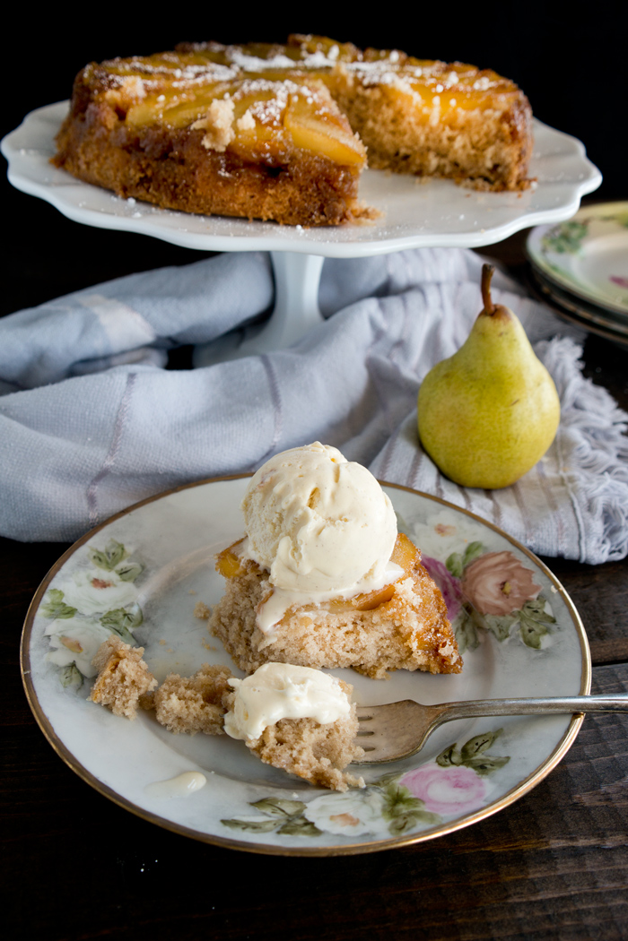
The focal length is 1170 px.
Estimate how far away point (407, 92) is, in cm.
61.8
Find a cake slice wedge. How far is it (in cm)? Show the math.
Position in the image: (339, 623)
Opposite edges: (211, 616), (452, 631)
Apparent size = √((452 - 211)² + (631 - 616)²) = 241 px
Actual size ≈ 8.9 cm
Distance = focal length × actual size / apparent size = 1170 × 8.9 / 241 = 43.2 cm
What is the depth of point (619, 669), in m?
0.447
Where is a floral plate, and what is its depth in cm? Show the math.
Position in the image: (224, 773)
Opposite edges: (21, 660), (587, 689)
Apparent size = √((587 - 21)² + (689 - 660)²) = 567 px
Actual size ≈ 20.1 cm
Distance = focal length × actual size / apparent size = 1170 × 20.1 / 567 = 41.5 cm
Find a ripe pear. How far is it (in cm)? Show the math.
Position in the image: (490, 401)
Opposite edges: (480, 487), (493, 268)
Apparent size = √((493 - 480)² + (487 - 268)²) = 219 px
Actual size ≈ 9.6 cm
Distance = focal length × actual size / apparent size = 1170 × 9.6 / 219 = 51.3 cm
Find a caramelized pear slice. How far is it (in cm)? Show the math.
Position in the image: (323, 133)
Opposite edges: (286, 108), (364, 161)
Apparent size = √((364 - 286)² + (161 - 108)²) = 94 px
Actual size ≈ 4.3 cm
Distance = focal length × actual size / apparent size = 1170 × 4.3 / 94 = 53.5 cm
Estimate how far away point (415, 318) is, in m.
0.612
